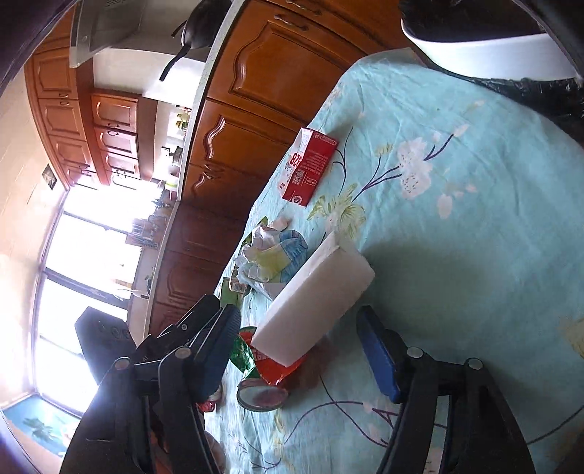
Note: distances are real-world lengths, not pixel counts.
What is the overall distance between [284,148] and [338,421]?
3.336ft

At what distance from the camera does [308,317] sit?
0.12 metres

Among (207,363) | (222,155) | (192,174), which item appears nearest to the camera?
(207,363)

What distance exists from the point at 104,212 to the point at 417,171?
7.975ft

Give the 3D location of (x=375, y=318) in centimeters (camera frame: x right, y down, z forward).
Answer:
(3.9, 3.3, 10.2)

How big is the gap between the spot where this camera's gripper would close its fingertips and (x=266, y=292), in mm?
67

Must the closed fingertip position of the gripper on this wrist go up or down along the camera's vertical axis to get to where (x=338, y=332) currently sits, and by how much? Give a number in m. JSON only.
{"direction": "down", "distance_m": 0.020}

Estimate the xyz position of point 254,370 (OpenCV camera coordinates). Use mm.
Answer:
(-35, 100, 166)

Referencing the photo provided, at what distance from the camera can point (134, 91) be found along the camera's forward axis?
806mm

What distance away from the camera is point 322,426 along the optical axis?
123 mm

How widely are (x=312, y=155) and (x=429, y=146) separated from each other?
135mm

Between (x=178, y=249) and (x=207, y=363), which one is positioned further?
(x=178, y=249)

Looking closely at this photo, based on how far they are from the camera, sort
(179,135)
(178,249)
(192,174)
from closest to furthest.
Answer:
(192,174)
(178,249)
(179,135)

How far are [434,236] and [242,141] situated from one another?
100.5cm

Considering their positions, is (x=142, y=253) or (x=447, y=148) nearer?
(x=447, y=148)

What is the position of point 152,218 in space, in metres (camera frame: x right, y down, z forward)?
(-1.209, -0.263, 1.587)

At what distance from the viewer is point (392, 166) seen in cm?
13.9

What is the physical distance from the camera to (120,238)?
1561 millimetres

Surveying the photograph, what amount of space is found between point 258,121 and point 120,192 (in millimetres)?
1774

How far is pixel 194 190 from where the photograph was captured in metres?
1.29

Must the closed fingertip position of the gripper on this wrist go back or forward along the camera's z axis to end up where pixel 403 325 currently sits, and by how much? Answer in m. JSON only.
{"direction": "back", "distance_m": 0.027}

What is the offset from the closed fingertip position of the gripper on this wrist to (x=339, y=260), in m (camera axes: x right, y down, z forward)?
(0.020, -0.032, -0.022)

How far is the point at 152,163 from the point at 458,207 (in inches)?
92.70

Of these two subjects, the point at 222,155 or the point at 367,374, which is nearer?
the point at 367,374

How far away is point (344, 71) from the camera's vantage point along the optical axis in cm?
56.7

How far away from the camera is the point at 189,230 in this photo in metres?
1.41

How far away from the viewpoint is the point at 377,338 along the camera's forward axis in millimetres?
87
